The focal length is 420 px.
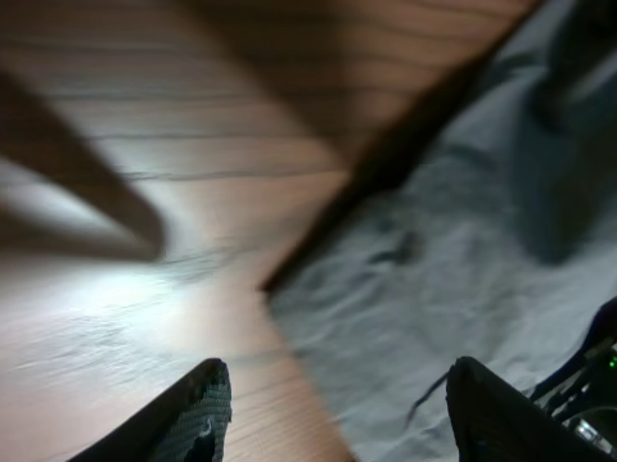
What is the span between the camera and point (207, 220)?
0.107 m

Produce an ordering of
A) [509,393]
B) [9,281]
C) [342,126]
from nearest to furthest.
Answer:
[509,393] < [9,281] < [342,126]

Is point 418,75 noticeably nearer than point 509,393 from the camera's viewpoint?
No

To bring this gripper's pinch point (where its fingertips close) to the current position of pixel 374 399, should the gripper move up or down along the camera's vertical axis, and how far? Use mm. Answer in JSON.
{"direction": "down", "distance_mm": 22}

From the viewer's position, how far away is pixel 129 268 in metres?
0.104

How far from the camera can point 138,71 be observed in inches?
3.20

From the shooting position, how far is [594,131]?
128 millimetres

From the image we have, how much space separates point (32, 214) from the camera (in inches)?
3.39

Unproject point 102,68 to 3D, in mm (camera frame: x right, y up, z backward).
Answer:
(-37, 29, -78)

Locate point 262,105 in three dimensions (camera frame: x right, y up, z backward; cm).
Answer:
(-1.0, 2.9, -9.7)

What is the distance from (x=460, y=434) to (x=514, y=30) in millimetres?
116

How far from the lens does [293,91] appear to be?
0.325 ft

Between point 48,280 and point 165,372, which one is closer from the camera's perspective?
point 48,280

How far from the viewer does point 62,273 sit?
0.314 ft

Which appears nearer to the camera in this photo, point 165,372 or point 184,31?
point 184,31

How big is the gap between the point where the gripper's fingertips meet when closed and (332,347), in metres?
0.034

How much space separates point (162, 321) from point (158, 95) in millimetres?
62

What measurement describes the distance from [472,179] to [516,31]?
4.9cm

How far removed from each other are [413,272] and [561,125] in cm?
7.0

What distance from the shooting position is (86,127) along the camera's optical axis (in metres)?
0.082

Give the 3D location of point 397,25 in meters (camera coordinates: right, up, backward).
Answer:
(0.023, 0.052, -0.103)

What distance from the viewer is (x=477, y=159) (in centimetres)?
12.1

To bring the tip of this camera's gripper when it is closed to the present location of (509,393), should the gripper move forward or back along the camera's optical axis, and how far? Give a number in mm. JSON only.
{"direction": "back", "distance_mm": 25}

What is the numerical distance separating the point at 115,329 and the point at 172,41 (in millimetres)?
72

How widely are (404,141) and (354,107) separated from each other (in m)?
0.024

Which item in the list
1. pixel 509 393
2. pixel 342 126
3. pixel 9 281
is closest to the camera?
pixel 509 393

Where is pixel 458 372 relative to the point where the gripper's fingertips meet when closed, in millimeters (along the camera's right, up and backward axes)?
(26, 4, 8)
